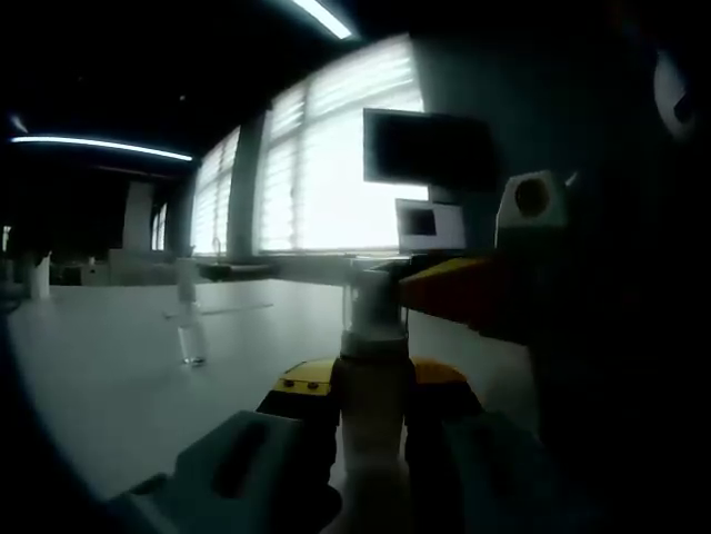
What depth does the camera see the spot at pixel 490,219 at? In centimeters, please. 100.3 centimeters
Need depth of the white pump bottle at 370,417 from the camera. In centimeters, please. 8.8 centimeters
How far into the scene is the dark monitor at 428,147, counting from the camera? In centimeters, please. 91.9 centimeters
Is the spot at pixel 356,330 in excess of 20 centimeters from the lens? No
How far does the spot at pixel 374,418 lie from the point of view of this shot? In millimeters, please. 88 millimeters
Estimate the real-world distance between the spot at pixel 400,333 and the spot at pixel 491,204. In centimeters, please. 112.7 centimeters
